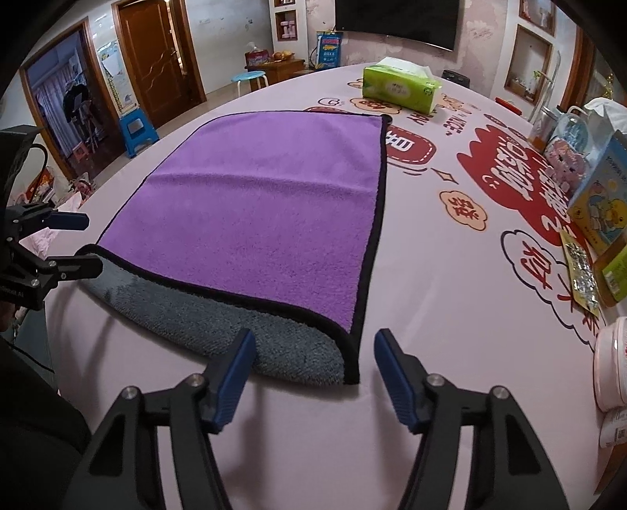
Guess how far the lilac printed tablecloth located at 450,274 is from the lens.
That's 166 millimetres.

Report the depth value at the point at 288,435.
I'd say 115 millimetres.

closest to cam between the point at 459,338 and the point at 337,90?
I'd say the point at 459,338.

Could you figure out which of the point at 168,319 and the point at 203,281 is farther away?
The point at 203,281 lies farther out.

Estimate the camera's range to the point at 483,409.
That's 59 millimetres.

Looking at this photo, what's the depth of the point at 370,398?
Roughly 125 millimetres.

